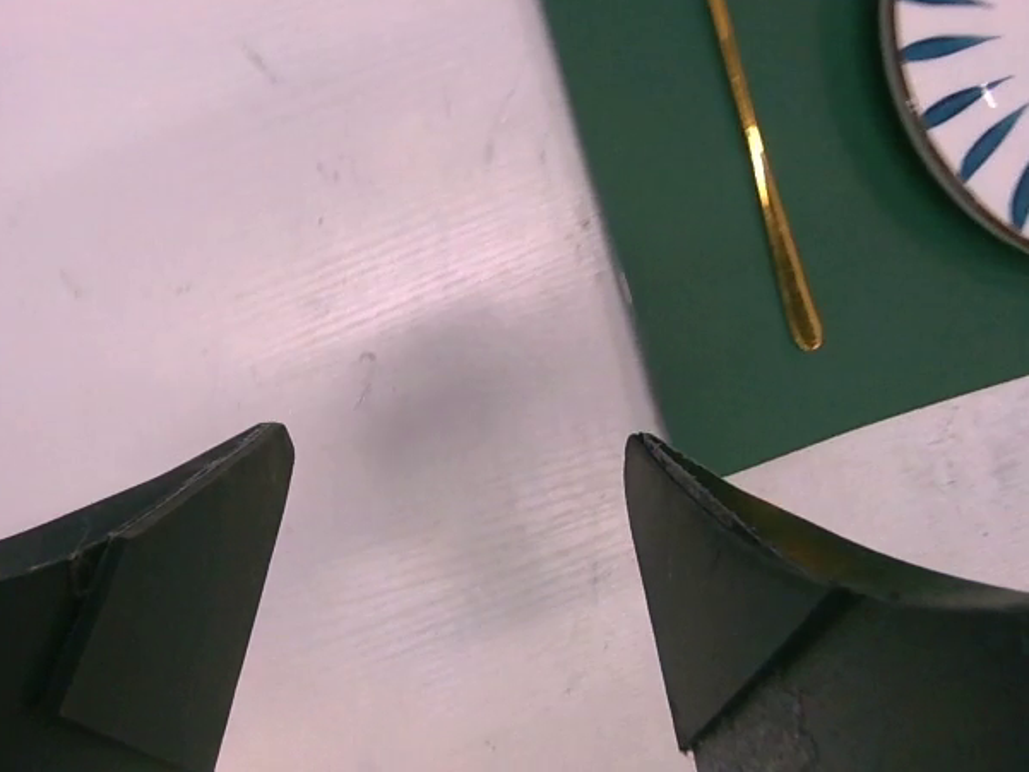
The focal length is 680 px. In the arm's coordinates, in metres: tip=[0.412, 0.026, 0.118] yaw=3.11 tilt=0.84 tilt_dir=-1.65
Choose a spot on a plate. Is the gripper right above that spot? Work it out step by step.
Plate: at (954, 5)
Going straight down, the gripper lands at: (453, 401)
Error right in the picture ≈ 0.186 m
Error up in the picture ≈ 0.151 m
Picture right, in the arm's axes = (cos(yaw), sin(yaw)) = (cos(3.11), sin(3.11)) = (-1.000, 0.032)
Picture up, in the arm's axes = (-sin(yaw), cos(yaw)) = (-0.032, -1.000)
Move = error right × picture right + error up × picture up = 0.186 × (-1.000, 0.032) + 0.151 × (-0.032, -1.000) = (-0.191, -0.145) m
New position = tip + move = (0.412, 0.026) + (-0.191, -0.145) = (0.221, -0.119) m
Length of the move = √((-0.191)² + (-0.145)²) = 0.240 m
Lined up (within 0.02 m)? 0.240 ≥ 0.02, so no
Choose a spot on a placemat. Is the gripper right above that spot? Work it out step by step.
Placemat: at (920, 293)
Going straight down, the gripper lands at: (453, 401)
Error right in the picture ≈ 0.182 m
Error up in the picture ≈ 0.044 m
Picture right, in the arm's axes = (cos(yaw), sin(yaw)) = (cos(3.11), sin(3.11)) = (-1.000, 0.032)
Picture up, in the arm's axes = (-sin(yaw), cos(yaw)) = (-0.032, -1.000)
Move = error right × picture right + error up × picture up = 0.182 × (-1.000, 0.032) + 0.044 × (-0.032, -1.000) = (-0.183, -0.038) m
New position = tip + move = (0.412, 0.026) + (-0.183, -0.038) = (0.229, -0.012) m
Length of the move = √((-0.183)² + (-0.038)²) = 0.187 m
Lined up (within 0.02 m)? 0.187 ≥ 0.02, so no
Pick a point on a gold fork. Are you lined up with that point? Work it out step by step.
Gold fork: at (802, 317)
Going straight down, the gripper lands at: (453, 401)
Error right in the picture ≈ 0.134 m
Error up in the picture ≈ 0.034 m
Picture right, in the arm's axes = (cos(yaw), sin(yaw)) = (cos(3.11), sin(3.11)) = (-1.000, 0.032)
Picture up, in the arm's axes = (-sin(yaw), cos(yaw)) = (-0.032, -1.000)
Move = error right × picture right + error up × picture up = 0.134 × (-1.000, 0.032) + 0.034 × (-0.032, -1.000) = (-0.135, -0.030) m
New position = tip + move = (0.412, 0.026) + (-0.135, -0.030) = (0.277, -0.004) m
Length of the move = √((-0.135)² + (-0.030)²) = 0.138 m
Lined up (within 0.02 m)? 0.138 ≥ 0.02, so no
